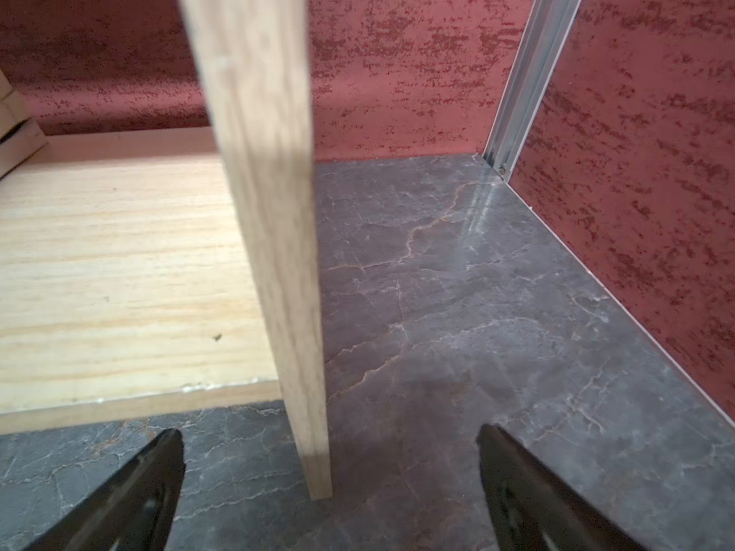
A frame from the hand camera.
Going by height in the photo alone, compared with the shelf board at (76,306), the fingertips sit lower.
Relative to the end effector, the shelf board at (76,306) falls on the left.
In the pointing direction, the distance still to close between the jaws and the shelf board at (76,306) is 0.025 meters.
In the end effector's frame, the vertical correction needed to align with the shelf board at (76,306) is 0.030 meters up.
